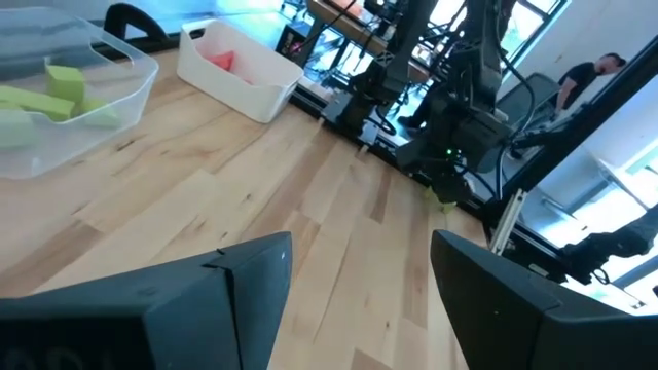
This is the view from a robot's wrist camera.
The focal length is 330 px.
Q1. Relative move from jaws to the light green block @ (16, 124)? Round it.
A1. 10 inches left; 1 inch up; 7 inches forward.

